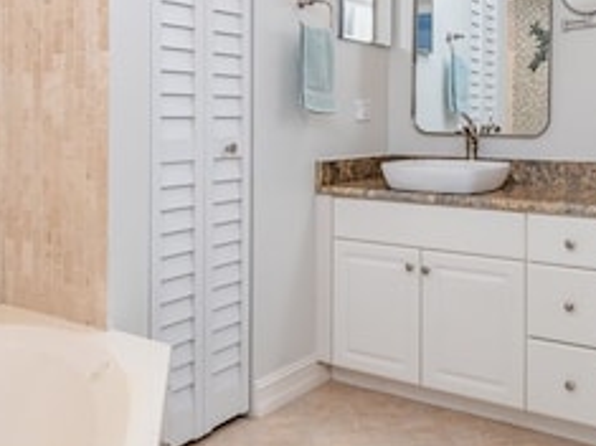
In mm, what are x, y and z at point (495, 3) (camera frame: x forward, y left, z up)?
(2913, -858, 947)

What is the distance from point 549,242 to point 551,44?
92cm

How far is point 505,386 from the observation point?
2.51m

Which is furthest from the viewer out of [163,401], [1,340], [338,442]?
[338,442]

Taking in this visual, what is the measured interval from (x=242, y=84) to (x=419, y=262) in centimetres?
92

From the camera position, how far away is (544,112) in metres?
2.84

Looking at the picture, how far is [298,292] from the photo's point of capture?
9.40 feet

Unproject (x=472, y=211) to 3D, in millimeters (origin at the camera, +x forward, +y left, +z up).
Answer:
(2499, -626, 48)

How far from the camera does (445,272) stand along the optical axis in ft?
8.51

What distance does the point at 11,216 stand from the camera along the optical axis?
7.88ft

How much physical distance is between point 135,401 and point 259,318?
108 centimetres

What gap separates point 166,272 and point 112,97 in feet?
1.92

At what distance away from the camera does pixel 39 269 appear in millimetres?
2335

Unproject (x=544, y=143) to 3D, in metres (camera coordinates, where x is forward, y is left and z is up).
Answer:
(2.86, -1.03, 0.34)

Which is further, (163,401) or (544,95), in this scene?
(544,95)

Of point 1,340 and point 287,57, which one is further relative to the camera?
point 287,57

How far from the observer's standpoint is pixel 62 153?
7.22ft

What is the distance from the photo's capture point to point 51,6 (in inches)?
85.4

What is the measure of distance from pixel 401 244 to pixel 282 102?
70cm

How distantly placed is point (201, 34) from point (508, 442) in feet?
5.64

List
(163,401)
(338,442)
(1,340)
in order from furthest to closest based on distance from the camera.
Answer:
(338,442) > (1,340) > (163,401)

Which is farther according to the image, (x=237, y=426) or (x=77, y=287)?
(x=237, y=426)

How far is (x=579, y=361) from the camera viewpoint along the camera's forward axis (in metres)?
2.34
